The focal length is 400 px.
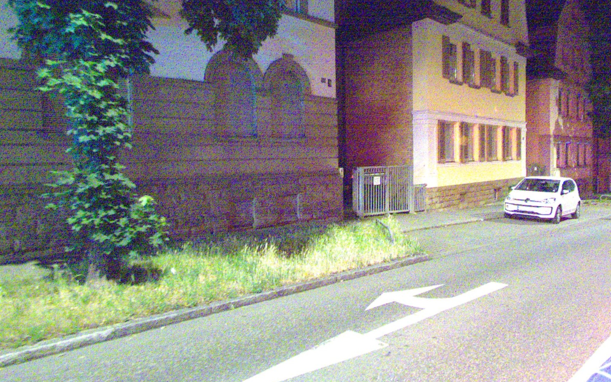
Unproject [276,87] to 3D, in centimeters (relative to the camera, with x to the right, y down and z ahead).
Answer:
(-74, -248, 980)

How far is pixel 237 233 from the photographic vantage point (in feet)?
29.0

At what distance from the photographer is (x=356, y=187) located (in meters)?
12.4

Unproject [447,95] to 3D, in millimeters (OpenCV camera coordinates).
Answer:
(5325, -3457, 15246)

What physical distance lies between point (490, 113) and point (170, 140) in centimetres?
1478

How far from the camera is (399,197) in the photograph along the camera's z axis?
1341 cm

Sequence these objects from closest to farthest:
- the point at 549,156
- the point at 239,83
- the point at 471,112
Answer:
the point at 239,83 < the point at 471,112 < the point at 549,156

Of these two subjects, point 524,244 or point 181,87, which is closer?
point 181,87

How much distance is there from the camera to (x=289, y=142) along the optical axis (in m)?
9.98

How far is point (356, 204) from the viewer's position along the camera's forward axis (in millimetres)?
12510

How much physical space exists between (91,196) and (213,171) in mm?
4211

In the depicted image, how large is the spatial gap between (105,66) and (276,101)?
18.6 feet

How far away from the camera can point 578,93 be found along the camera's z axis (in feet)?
86.5

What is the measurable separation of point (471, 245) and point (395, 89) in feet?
26.8

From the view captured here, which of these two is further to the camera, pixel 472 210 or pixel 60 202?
pixel 472 210

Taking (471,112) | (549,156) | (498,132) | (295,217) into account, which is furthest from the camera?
(549,156)

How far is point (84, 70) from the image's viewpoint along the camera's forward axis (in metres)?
4.09

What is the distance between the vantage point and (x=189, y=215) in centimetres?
818

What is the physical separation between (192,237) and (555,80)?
23.3 metres

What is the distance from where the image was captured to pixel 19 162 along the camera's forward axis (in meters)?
6.15

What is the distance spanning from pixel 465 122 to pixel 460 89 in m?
1.30

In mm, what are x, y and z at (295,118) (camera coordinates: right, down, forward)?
(-263, -1806, 10310)

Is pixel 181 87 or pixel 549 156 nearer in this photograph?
pixel 181 87
